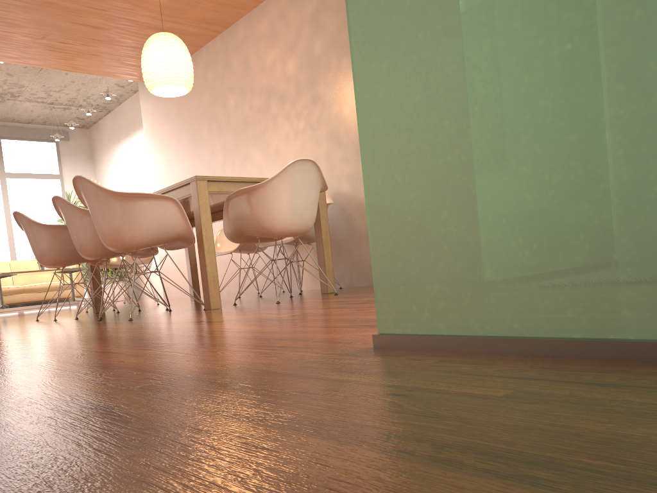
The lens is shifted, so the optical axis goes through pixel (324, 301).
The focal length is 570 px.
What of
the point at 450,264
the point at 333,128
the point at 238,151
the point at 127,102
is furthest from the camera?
the point at 127,102

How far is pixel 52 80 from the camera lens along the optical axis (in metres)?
8.45

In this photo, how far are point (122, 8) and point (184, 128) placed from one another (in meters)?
1.71

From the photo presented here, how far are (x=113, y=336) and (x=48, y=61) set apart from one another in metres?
5.50

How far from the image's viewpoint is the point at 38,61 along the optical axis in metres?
6.27

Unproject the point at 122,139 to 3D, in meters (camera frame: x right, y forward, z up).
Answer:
(-3.56, 9.98, 2.85)

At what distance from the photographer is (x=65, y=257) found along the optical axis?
4374 mm

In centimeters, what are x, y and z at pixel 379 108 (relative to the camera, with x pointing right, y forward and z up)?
(11, 110, 37)

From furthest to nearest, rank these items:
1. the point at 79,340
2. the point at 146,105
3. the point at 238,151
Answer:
the point at 146,105 > the point at 238,151 > the point at 79,340

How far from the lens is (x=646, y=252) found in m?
0.77

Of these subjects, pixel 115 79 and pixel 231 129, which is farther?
pixel 115 79

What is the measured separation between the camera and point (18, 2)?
4.99 m

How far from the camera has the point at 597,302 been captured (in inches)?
32.5

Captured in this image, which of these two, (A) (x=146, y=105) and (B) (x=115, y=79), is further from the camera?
(B) (x=115, y=79)

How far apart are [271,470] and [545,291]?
1.89 ft

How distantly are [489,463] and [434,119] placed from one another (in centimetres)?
71

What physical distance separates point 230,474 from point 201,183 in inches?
122

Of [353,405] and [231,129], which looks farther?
[231,129]

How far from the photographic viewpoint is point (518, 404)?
2.05 feet

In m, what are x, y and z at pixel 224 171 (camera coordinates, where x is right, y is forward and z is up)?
(-1.11, 6.30, 1.45)

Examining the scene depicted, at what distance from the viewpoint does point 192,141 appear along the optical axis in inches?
266

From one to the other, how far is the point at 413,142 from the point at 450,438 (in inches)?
26.2

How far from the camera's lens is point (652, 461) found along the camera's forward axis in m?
0.43
